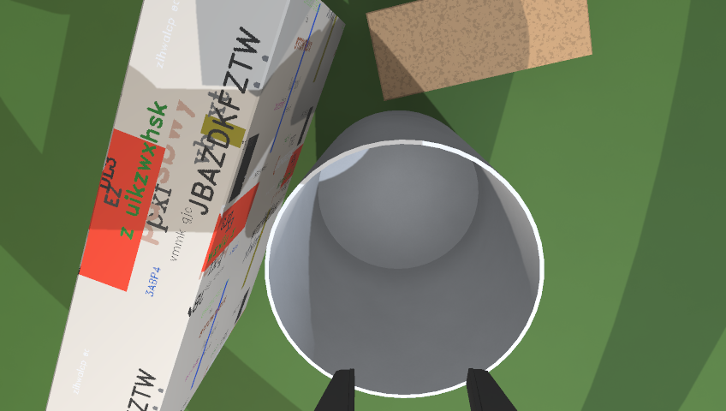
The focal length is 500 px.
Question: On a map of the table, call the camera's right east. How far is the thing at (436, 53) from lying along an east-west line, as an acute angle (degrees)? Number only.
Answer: 13

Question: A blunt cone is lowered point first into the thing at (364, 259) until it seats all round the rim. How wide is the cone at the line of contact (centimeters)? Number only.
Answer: 10.5

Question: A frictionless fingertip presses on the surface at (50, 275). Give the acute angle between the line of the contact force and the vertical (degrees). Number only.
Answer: 0

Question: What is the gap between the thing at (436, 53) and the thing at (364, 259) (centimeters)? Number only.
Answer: 0.8

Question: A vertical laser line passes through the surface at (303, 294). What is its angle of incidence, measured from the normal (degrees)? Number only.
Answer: 90

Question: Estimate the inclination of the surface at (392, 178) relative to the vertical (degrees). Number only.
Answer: 90

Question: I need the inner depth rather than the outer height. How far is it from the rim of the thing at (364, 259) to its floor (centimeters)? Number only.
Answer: 13.2

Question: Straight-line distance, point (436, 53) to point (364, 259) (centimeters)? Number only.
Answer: 14.0

